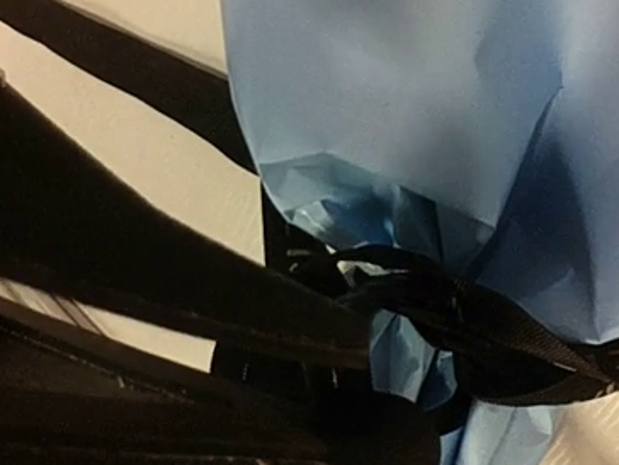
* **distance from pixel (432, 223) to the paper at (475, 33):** 6 centimeters.
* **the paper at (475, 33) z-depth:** 10 centimeters.
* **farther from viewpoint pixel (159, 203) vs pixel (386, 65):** Pixel (159, 203).
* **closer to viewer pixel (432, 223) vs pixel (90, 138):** Pixel (432, 223).
